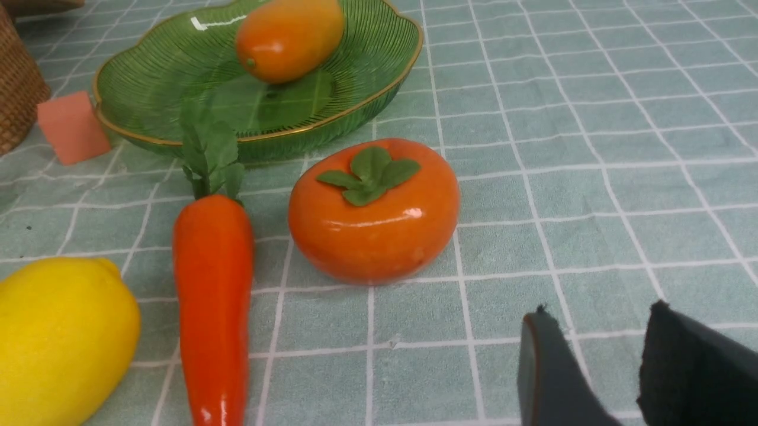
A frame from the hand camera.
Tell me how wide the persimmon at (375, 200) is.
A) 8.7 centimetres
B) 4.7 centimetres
A
